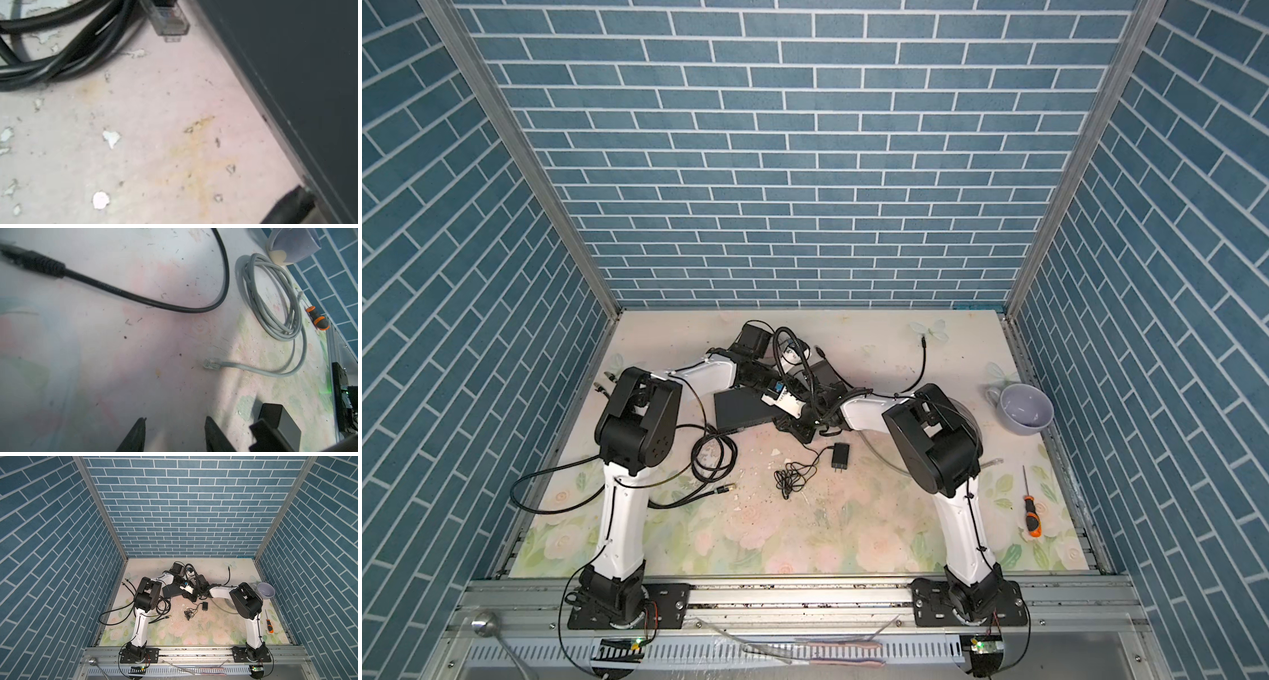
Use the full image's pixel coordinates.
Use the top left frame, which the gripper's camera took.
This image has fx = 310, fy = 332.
Which object has the greater depth, the small black plug located at (290, 208) or the spot at pixel (69, 201)? Answer in a sentence.
Of the small black plug located at (290, 208) and the spot at pixel (69, 201), the camera is farther from the spot at pixel (69, 201).
Which of the two, the spot at pixel (290, 88) or the spot at pixel (214, 59), is further from the camera? Answer in a sentence.
Comparing the spot at pixel (214, 59) and the spot at pixel (290, 88), the more distant object is the spot at pixel (214, 59).
What is the distance between the camera and the spot at pixel (206, 100)? Answer in a sentence.
The distance between the lens and the spot at pixel (206, 100) is 5.2 inches.
How far is the spot at pixel (68, 209) from where the picture was taken? Answer in a sentence.
The distance from the camera to the spot at pixel (68, 209) is 5.6 inches.
